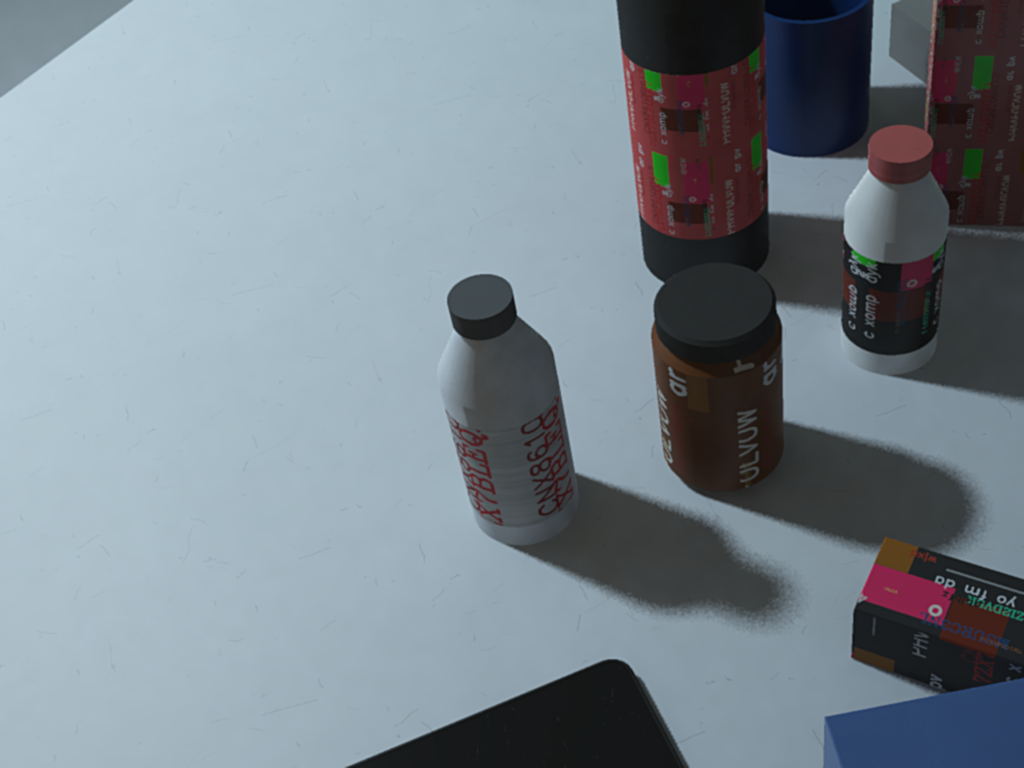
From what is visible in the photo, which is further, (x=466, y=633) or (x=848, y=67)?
(x=848, y=67)

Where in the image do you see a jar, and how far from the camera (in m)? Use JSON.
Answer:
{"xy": [719, 376], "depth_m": 0.644}

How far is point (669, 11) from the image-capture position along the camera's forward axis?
2.249ft

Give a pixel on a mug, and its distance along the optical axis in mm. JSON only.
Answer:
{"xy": [817, 74], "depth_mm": 842}

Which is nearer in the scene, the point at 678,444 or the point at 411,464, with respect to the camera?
the point at 678,444

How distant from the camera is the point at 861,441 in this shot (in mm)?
720

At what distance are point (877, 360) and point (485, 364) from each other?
23.9 cm

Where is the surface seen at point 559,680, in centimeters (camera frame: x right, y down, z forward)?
(2.2, 13.6, 63.8)

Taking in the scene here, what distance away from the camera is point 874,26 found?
97.8cm

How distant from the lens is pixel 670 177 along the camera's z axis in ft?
2.499

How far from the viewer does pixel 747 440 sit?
67.8cm

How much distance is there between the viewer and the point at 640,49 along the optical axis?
71.2cm

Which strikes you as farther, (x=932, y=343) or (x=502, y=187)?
(x=502, y=187)

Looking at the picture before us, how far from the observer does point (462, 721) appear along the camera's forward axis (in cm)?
63.1

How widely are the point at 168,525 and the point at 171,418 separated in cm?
8.1

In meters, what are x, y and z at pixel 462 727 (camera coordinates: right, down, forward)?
(-0.022, 0.156, 0.629)

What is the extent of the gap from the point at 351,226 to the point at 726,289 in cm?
33.2

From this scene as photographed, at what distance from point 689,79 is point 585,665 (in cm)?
30.0

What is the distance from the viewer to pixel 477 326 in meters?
0.614
